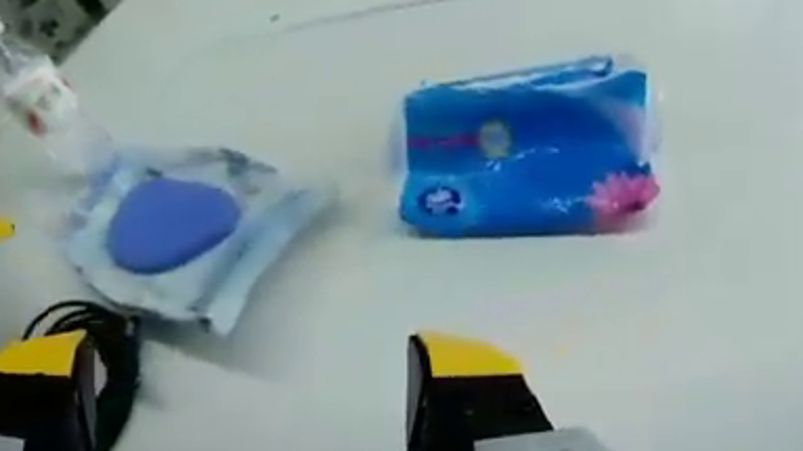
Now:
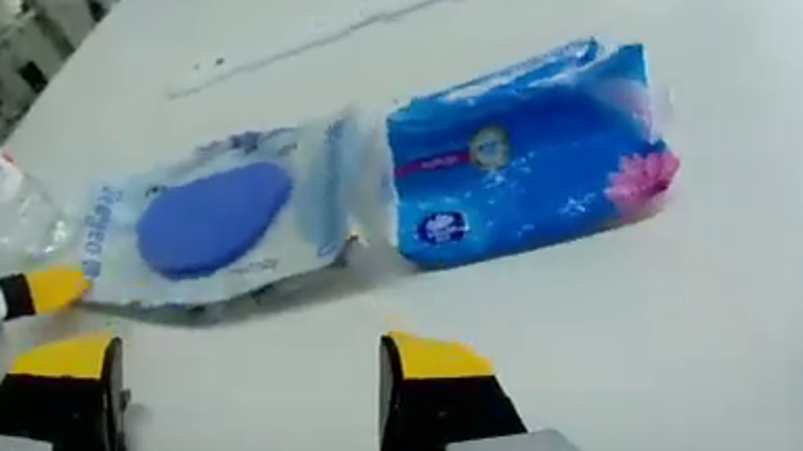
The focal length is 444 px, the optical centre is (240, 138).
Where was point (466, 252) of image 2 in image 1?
[457, 227]
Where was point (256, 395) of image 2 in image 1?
[254, 320]
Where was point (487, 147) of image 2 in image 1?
[493, 138]
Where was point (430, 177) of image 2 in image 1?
[438, 154]
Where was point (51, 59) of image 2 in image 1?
out of view
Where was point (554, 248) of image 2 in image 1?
[533, 240]
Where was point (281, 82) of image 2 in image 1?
[326, 46]
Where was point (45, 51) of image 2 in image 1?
out of view
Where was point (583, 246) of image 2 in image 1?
[560, 244]
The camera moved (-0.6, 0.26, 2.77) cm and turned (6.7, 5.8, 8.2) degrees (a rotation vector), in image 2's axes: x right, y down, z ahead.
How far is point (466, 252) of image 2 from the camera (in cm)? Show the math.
In image 1: (457, 227)
Lens distortion: too large to triangulate
Estimated depth ≈ 16.0 cm
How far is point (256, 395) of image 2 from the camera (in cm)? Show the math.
In image 1: (254, 320)
Lens distortion: too large to triangulate
Estimated depth ≈ 17.0 cm
